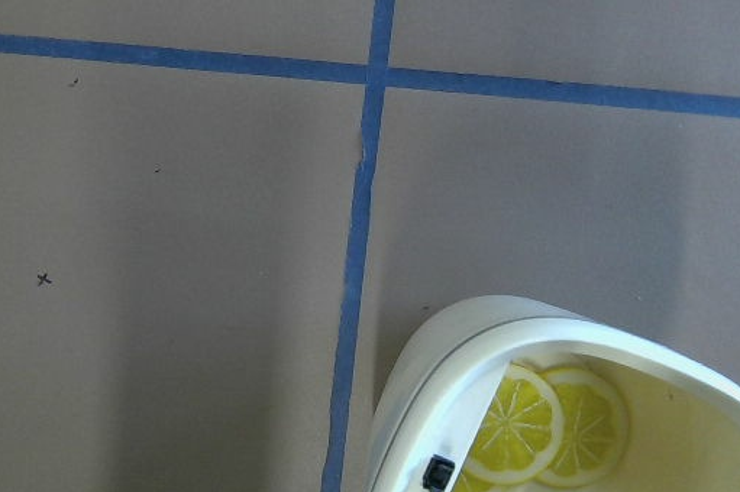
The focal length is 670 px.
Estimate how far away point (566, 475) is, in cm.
34.0
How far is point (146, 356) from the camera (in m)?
0.363
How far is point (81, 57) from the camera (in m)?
0.358
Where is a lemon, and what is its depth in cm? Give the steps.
Pixel: (594, 439)
Opposite edges: (581, 485), (586, 370)
Span in the image = √((586 − 581)² + (485 − 370)²) = 115 px
True span ≈ 5.9 cm
Depth = focal length × true span / span in the image = 670 × 5.9 / 115 = 34.4 cm
